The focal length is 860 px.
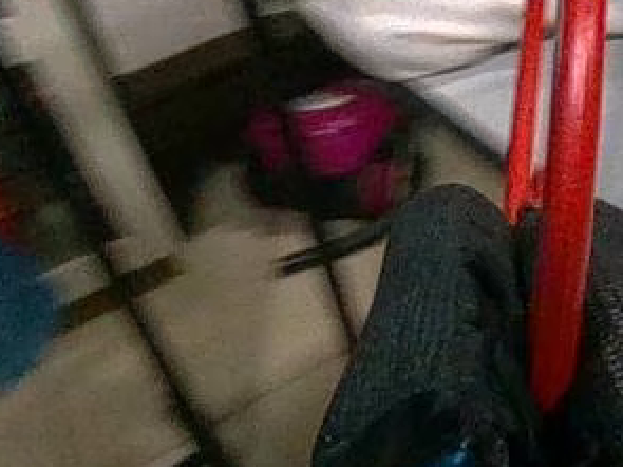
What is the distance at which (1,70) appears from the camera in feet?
2.266

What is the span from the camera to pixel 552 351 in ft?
0.212

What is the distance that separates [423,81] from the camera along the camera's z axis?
1.024ft

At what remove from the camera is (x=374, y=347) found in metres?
0.067

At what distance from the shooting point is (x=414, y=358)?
0.063 m

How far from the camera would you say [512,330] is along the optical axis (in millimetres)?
67

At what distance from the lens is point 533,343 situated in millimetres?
66

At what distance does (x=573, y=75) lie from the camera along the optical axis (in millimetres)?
64
